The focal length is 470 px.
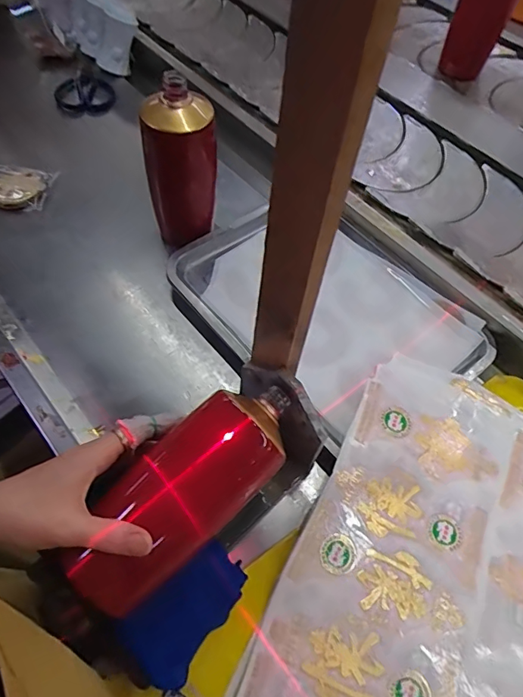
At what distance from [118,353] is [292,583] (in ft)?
1.00

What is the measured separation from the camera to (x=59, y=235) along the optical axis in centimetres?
62.9

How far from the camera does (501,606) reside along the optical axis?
16.39 inches

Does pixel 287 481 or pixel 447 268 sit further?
pixel 447 268

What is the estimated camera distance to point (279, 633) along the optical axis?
0.40m

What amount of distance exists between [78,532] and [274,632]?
19.6 cm

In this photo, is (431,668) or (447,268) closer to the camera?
(431,668)

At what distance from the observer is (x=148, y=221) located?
2.253ft

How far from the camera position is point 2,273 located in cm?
57.6

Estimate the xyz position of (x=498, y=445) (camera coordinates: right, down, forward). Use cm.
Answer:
(24.8, 10.2, 49.4)

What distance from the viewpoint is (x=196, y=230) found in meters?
0.64

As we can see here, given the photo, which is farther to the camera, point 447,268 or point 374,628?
point 447,268

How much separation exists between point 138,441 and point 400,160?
582 mm

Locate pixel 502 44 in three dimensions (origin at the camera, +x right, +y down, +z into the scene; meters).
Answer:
(0.435, -0.548, 0.849)

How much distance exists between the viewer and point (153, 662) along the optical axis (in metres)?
0.35

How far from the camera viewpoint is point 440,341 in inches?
22.18

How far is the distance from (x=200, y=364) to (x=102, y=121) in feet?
1.74

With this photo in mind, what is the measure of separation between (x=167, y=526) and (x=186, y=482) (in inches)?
1.46

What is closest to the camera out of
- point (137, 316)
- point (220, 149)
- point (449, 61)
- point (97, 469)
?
point (97, 469)

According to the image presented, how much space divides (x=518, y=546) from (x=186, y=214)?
0.53 m

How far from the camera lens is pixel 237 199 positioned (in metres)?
0.73

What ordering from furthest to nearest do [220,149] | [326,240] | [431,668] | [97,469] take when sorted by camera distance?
[220,149]
[431,668]
[97,469]
[326,240]

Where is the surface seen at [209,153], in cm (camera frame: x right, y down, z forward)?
(-5.9, -22.3, 54.0)
